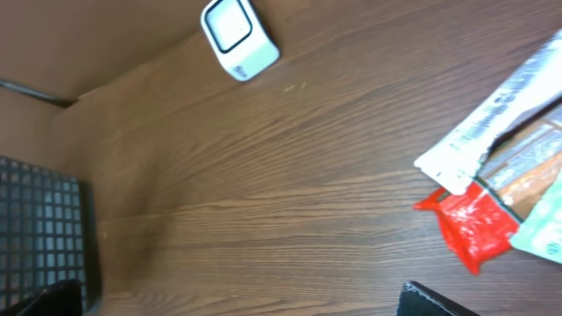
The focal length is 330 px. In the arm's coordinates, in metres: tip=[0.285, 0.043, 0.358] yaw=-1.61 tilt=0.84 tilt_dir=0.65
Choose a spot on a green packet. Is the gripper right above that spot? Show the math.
Green packet: at (536, 239)
Going straight down, the gripper lands at: (414, 255)
Offset right in the image ≈ 0.109 m
Offset up in the image ≈ 0.019 m
Image right, in the arm's axes = (cos(yaw), sin(yaw)) = (cos(-1.61), sin(-1.61)) = (-0.039, -0.999)
Image up, in the arm's axes = (-sin(yaw), cos(yaw)) = (0.999, -0.039)
Move = offset right × image right + offset up × image up = 0.109 × (-0.039, -0.999) + 0.019 × (0.999, -0.039) = (0.015, -0.110) m
Target = tip + move = (0.285, 0.043) + (0.015, -0.110) = (0.300, -0.067) m
Distance to move = √(0.015² + (-0.110)²) = 0.111 m
Lined up (within 0.02 m)? 0.111 ≥ 0.02, so no
